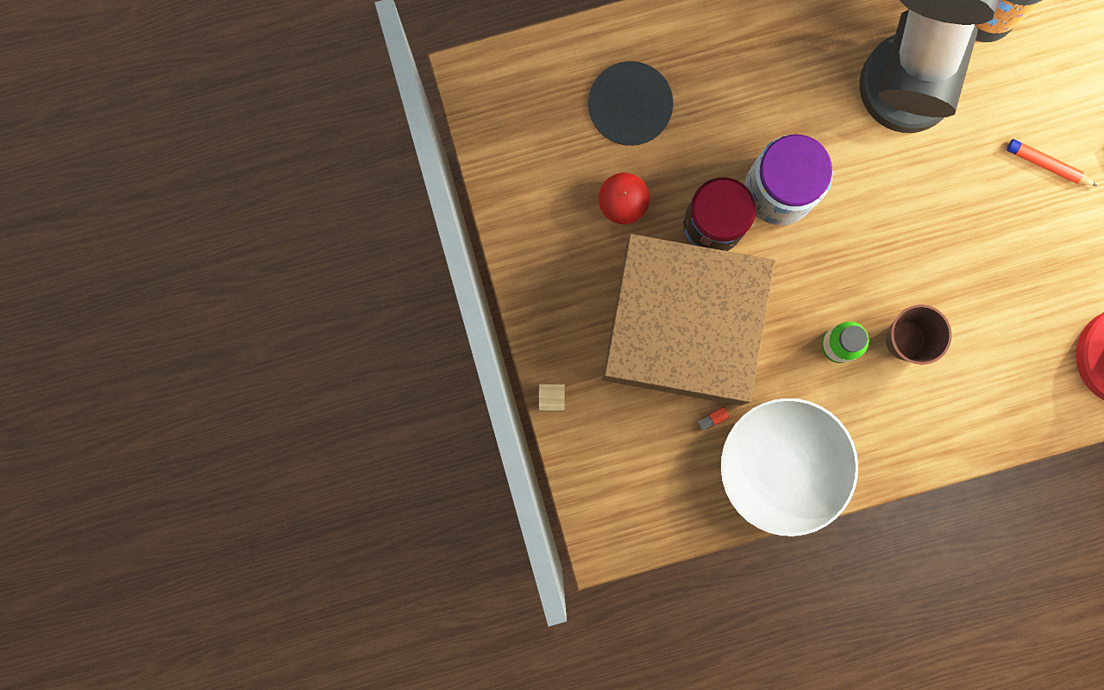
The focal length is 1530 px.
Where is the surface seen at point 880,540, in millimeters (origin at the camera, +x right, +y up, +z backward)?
(520, -310, -2424)

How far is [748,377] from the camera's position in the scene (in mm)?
1729

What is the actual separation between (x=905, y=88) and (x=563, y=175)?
1.354ft

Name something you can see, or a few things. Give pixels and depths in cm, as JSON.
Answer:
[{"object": "bottle", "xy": [844, 342], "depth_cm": 174.0}, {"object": "cup", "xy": [919, 335], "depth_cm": 182.7}]

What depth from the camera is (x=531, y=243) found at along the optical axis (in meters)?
1.841

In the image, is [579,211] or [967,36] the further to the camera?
[579,211]

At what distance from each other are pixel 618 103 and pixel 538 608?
2.996 ft

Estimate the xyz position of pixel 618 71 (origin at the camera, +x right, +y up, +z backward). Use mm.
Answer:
(81, 332, -1853)

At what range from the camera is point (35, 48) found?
248.7cm

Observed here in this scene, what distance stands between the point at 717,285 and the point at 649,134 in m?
0.227

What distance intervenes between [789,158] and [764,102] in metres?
0.163

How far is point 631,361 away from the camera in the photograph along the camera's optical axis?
1.731 metres

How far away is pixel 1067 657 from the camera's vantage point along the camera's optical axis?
2.410 meters

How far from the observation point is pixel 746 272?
5.705 ft

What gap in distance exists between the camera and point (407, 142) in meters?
2.475

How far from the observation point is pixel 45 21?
2.491 metres

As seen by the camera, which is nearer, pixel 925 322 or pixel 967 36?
pixel 967 36

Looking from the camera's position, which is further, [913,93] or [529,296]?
[529,296]
